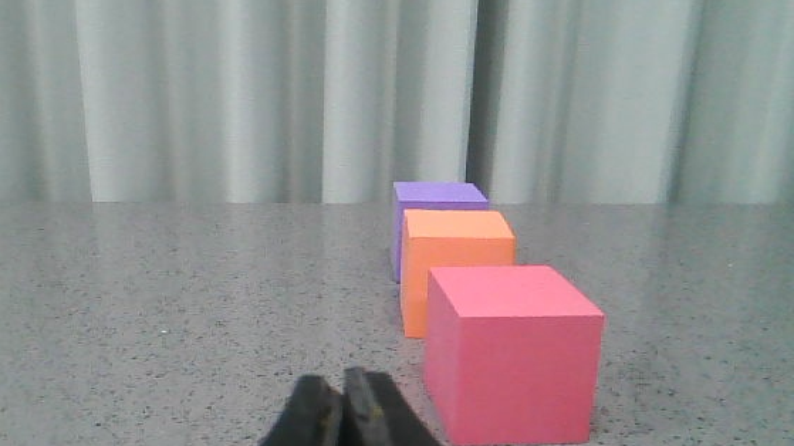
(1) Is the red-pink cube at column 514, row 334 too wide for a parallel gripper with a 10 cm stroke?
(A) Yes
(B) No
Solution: B
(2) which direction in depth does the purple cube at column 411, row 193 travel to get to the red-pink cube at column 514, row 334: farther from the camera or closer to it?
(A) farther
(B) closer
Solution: B
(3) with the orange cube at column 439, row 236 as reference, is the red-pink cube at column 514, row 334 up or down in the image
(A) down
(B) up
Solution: A
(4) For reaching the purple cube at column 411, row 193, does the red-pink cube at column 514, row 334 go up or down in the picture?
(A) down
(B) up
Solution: B
